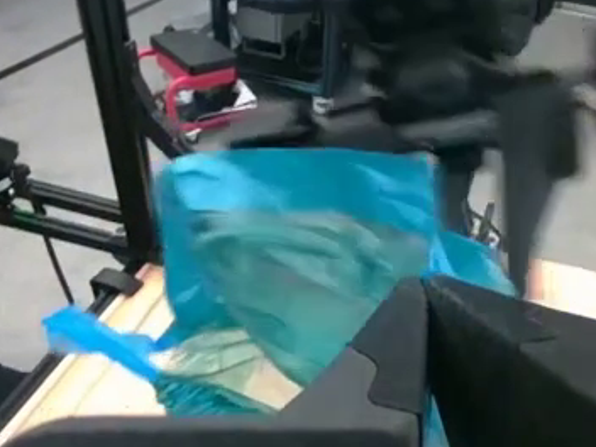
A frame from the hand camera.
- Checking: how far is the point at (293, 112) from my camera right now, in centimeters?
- 22.9 centimeters.
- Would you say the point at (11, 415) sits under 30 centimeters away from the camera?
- No.
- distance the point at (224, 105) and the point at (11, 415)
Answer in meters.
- 1.993 meters.
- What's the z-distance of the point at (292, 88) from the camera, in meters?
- 2.696 meters.
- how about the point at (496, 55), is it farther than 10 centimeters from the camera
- Yes.
